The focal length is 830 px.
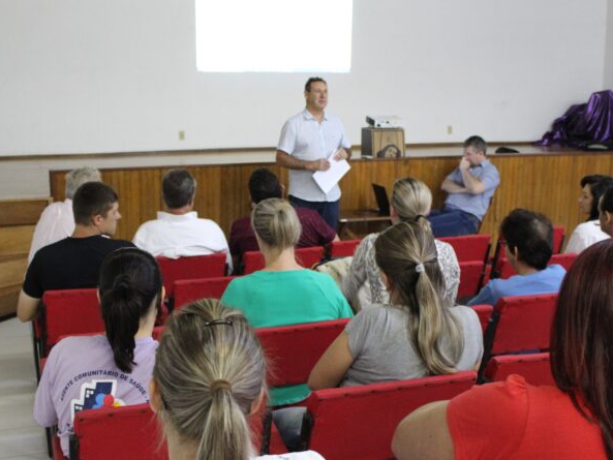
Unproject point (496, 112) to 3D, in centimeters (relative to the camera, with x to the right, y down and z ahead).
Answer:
(244, -151, 1058)

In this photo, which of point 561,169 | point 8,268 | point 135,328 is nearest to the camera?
point 135,328

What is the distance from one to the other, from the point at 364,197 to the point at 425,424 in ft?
17.1

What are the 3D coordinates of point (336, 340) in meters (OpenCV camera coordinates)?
(0.09, 0.32, 2.38)

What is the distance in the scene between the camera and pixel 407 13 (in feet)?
33.0

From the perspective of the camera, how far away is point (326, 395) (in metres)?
2.05

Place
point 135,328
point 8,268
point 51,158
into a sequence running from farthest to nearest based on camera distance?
point 51,158 → point 8,268 → point 135,328

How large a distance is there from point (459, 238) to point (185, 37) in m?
5.54

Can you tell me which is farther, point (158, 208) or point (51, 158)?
point (51, 158)

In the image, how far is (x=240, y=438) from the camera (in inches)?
47.8

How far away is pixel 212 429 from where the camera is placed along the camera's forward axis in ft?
4.00

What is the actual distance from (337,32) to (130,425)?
27.4ft

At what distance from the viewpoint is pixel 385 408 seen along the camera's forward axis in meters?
2.15

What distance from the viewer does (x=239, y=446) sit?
3.97 ft

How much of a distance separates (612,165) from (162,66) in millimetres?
4905

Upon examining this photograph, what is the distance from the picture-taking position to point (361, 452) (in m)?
2.24

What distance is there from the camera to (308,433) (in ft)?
6.97

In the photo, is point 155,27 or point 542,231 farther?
point 155,27

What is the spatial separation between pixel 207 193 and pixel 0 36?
3707mm

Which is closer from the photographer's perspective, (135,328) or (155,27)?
(135,328)

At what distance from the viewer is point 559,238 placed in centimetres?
494

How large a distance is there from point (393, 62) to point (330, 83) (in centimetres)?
86

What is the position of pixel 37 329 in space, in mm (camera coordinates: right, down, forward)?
(-1177, 435, 3610)
